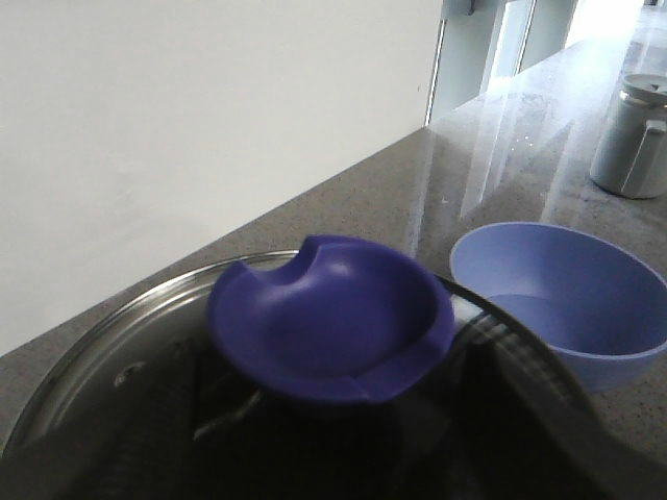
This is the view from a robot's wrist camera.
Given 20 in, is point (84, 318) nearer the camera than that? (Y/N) Y
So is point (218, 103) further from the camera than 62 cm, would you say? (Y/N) N
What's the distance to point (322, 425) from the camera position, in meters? Its depth is about 0.139 m.
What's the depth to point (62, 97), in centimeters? Around 31.6 cm.
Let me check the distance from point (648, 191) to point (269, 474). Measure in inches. About 23.7 in, straight-line.
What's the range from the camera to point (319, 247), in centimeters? Somewhere near 15.1 cm.
